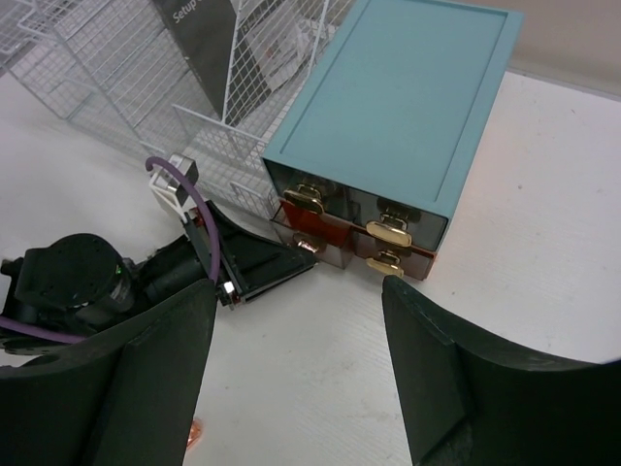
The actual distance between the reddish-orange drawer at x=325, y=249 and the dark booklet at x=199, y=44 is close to 27 cm.
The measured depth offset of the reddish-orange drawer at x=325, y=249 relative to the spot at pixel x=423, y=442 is 31 cm.
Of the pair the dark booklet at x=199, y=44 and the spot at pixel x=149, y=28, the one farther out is the spot at pixel x=149, y=28.
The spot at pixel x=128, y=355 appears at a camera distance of 8 cm.
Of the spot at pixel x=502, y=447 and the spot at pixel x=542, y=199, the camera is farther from the spot at pixel x=542, y=199.
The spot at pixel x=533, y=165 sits 45 cm from the camera.
